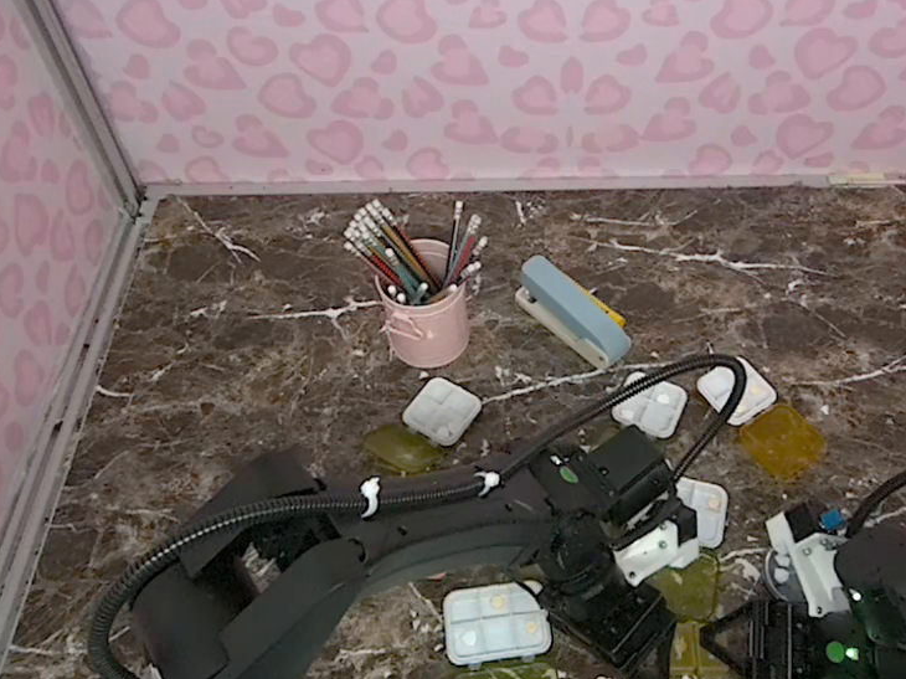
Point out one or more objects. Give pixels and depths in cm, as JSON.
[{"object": "pink pencil cup", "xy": [428, 317], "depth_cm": 98.8}, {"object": "coloured pencils bundle", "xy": [411, 274], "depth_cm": 102.1}, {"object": "blue grey stapler", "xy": [565, 304], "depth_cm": 105.2}]
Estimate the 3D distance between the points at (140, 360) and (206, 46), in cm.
37.8
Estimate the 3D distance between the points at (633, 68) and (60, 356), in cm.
77.9
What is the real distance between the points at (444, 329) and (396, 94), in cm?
32.6
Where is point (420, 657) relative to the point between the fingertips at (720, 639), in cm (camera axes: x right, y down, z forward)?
-26.6, 3.5, 4.8
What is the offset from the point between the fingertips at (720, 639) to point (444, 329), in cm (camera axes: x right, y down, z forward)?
-25.8, -25.4, 22.0
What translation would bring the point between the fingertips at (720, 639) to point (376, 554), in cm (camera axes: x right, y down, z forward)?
-25.0, -17.1, -30.8
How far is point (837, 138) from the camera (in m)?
1.220
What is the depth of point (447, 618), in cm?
86.7
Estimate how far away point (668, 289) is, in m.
1.124
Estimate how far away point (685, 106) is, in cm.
118.6
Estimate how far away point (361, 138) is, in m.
1.218
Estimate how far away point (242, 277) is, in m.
1.147
